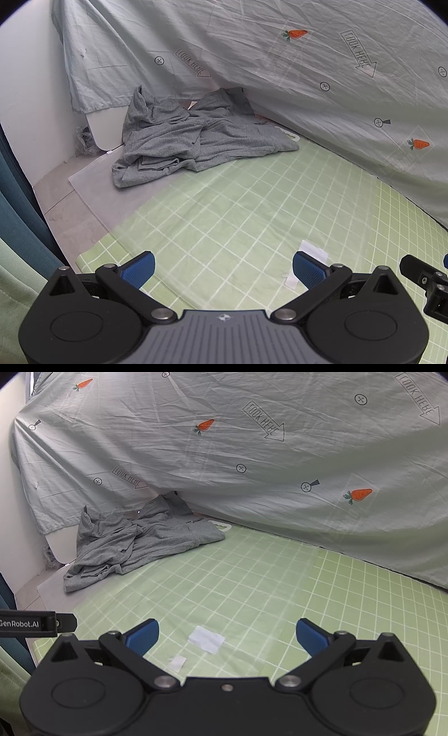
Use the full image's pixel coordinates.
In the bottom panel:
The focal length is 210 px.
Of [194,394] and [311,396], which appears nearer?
[311,396]

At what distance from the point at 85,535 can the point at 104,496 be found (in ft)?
0.49

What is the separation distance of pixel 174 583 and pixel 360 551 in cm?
50.3

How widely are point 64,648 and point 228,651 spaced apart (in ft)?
1.01

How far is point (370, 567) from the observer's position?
0.48 meters

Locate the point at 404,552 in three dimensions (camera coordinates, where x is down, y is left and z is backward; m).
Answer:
(-0.013, -0.494, -0.430)

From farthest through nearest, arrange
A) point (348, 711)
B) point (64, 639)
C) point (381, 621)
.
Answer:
1. point (381, 621)
2. point (64, 639)
3. point (348, 711)

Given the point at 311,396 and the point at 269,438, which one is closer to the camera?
the point at 311,396

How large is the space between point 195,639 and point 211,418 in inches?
22.85

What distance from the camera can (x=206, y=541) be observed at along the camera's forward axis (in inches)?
23.84

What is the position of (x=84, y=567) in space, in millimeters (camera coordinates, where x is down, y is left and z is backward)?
(31, 395, -507)

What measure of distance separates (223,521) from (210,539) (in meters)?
0.13

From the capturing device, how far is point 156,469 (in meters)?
0.65

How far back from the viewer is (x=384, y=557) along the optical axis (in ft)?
1.54

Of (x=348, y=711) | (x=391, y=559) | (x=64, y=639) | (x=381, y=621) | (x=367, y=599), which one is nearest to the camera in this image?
(x=348, y=711)

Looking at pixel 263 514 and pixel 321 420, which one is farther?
pixel 263 514

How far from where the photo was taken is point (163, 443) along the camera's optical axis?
604 millimetres

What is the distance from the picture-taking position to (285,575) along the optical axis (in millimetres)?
482

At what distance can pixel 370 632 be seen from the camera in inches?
12.60

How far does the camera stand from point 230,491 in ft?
2.07

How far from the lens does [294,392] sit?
387mm

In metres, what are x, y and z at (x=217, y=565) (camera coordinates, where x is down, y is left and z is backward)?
(0.028, 0.016, -0.528)

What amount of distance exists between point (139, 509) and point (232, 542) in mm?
393
